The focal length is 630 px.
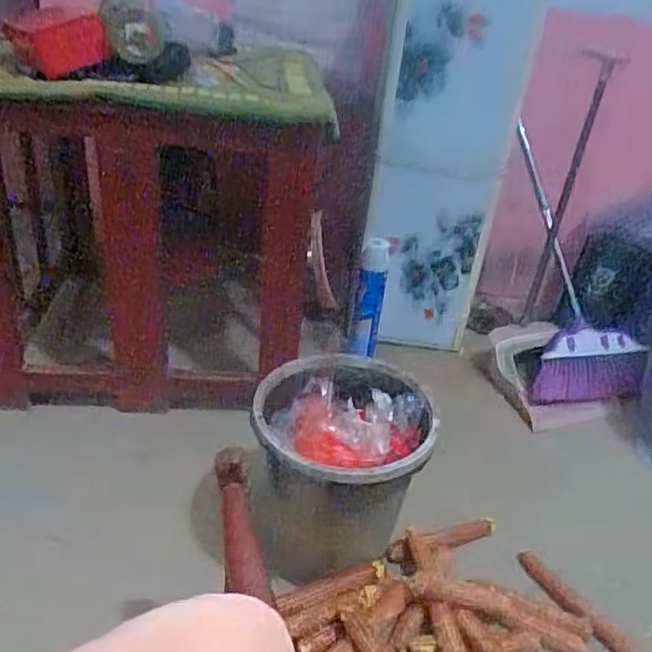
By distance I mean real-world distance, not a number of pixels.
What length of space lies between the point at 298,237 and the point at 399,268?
0.257 m

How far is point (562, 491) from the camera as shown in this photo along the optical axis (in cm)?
141.8

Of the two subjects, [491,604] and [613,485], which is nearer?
[491,604]

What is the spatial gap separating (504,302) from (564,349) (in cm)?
33.4

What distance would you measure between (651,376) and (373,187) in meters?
0.744

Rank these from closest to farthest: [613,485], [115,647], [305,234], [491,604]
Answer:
[115,647] → [491,604] → [613,485] → [305,234]

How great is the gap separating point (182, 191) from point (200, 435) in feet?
1.673

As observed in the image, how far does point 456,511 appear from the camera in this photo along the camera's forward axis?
1.471 m

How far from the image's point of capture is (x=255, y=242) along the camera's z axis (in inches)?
58.20

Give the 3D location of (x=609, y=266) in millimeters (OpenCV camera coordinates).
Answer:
(739, -155, 1634)

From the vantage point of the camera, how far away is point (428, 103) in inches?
54.56

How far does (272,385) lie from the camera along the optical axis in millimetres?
964

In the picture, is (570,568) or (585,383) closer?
(570,568)

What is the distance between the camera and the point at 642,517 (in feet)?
4.332

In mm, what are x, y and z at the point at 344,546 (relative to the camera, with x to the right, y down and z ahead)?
(29, 338, 961)

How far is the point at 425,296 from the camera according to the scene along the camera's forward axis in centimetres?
157.7

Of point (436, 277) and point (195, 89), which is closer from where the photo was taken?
point (195, 89)

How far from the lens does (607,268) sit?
163.2 cm

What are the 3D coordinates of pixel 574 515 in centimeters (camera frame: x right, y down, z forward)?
(54.8, 41.7, 138.4)

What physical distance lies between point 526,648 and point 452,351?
835 mm

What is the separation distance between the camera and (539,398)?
150.8 centimetres

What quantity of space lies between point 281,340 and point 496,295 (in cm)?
66.0

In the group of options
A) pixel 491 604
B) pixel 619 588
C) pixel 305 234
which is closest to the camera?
pixel 491 604
